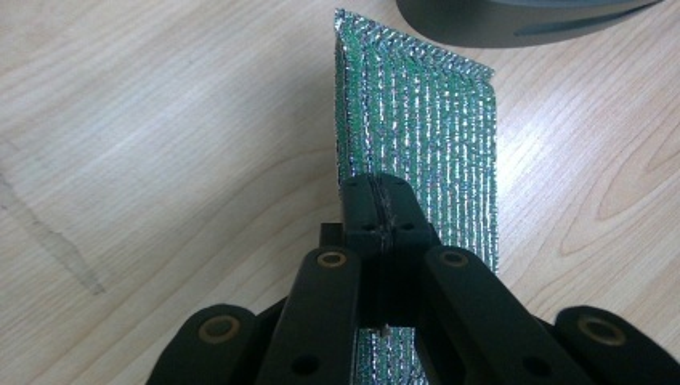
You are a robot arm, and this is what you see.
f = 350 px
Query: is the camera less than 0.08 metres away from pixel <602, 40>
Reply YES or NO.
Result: NO
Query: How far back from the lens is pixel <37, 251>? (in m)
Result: approx. 0.144 metres
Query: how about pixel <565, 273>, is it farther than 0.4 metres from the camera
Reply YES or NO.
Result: NO
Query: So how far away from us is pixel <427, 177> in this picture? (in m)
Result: approx. 0.134 metres
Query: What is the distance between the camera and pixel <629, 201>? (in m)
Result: approx. 0.182 metres
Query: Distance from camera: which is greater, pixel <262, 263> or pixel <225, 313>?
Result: pixel <262, 263>
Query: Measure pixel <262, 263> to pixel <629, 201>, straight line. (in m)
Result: approx. 0.192 metres
